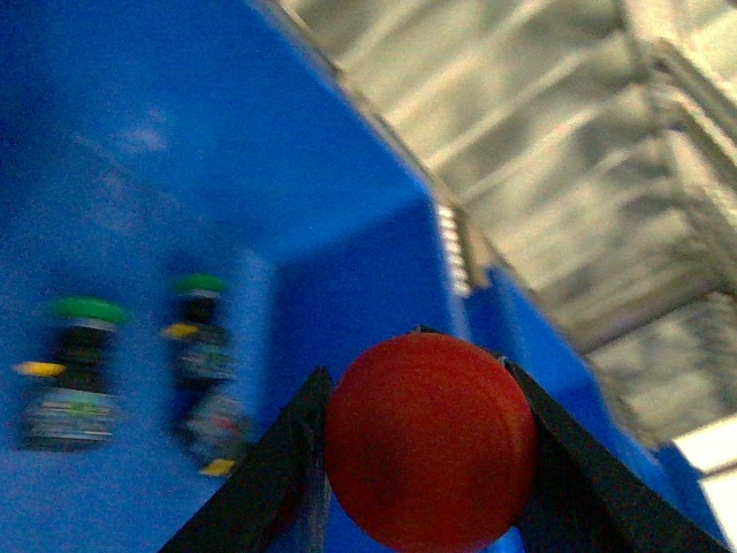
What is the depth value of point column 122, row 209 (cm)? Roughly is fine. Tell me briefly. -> 34 cm or so.
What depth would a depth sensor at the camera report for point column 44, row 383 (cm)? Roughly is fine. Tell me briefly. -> Approximately 24 cm.
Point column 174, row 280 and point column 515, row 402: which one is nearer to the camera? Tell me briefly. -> Point column 515, row 402, by the look of it.
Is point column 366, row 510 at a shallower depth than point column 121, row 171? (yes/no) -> yes
